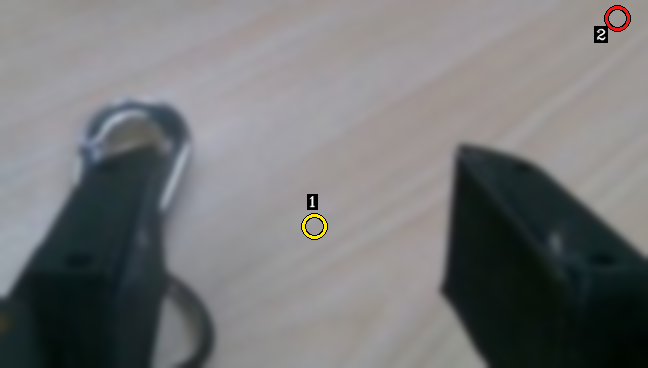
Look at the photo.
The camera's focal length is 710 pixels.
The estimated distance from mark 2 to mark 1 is 13.8 cm.
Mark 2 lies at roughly 24.0 cm from the camera.
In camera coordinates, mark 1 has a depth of 16.4 cm.
